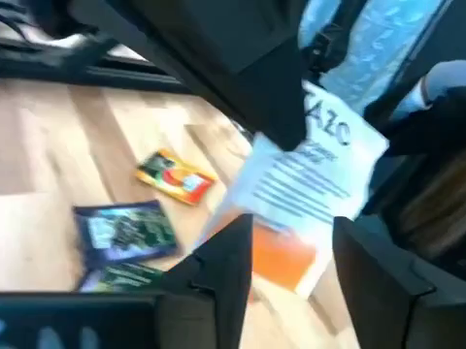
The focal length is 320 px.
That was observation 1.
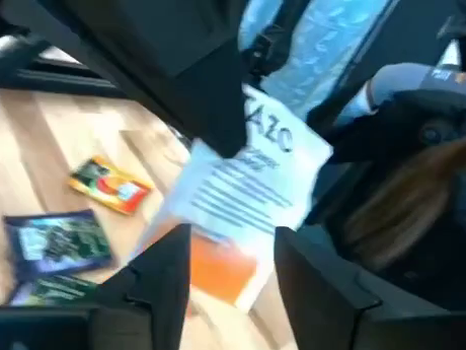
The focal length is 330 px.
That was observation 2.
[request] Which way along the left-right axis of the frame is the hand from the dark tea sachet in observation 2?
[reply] right
